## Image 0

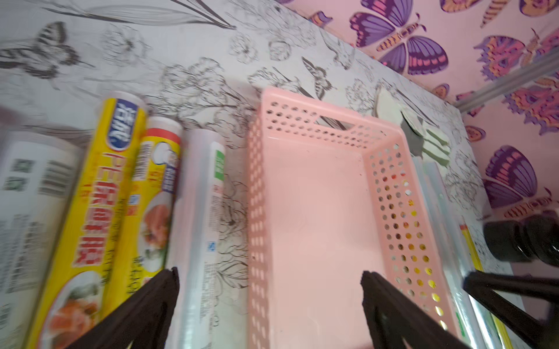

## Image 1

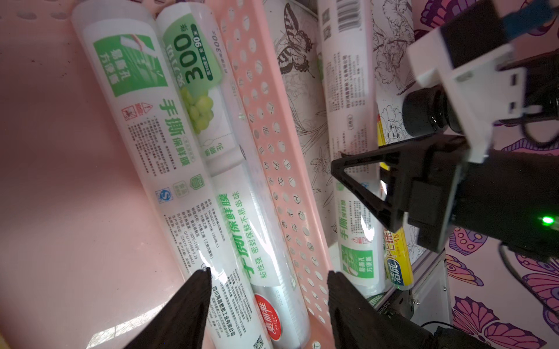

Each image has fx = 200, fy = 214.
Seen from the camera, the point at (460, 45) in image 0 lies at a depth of 52.1 cm.
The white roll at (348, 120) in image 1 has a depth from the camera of 20.1 cm.
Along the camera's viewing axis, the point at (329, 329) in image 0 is 25.2 cm out.
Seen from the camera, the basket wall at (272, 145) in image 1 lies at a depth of 16.8 cm.
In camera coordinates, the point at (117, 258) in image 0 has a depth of 16.8 cm.
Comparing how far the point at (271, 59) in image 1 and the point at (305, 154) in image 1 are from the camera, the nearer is the point at (271, 59) in image 1.
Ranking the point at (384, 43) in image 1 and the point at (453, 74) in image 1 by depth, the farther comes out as the point at (384, 43) in image 1.
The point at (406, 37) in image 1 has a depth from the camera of 40.9 cm.
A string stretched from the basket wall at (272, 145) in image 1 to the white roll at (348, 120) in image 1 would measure 9.0 cm.
